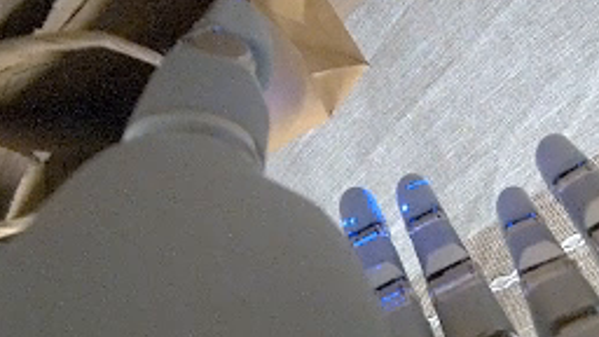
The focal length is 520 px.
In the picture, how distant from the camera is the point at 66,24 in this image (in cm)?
19.5

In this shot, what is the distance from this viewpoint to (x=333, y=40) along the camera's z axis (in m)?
0.289

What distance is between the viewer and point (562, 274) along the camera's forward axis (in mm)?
98

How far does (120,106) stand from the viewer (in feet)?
0.894

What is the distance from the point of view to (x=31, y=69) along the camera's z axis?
0.208 metres

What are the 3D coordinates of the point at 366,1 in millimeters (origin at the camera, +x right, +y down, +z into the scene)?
(64, -138, 480)

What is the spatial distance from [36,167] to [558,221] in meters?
0.390

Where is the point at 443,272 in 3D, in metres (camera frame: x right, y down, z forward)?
(0.033, 0.022, 0.114)

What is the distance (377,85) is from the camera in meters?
0.501

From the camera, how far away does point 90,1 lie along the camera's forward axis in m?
0.194

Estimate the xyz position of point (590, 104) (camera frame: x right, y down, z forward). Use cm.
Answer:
(23.3, -4.9, 38.1)

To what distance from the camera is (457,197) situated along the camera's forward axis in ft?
1.603

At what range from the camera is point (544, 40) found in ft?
1.278
